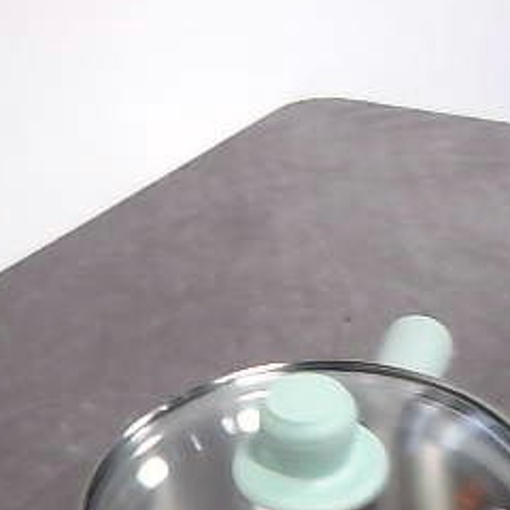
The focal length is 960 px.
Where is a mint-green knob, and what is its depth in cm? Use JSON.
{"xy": [311, 462], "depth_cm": 29.8}
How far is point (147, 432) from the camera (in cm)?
35.9
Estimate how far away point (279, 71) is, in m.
1.041
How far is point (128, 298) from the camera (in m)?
0.743
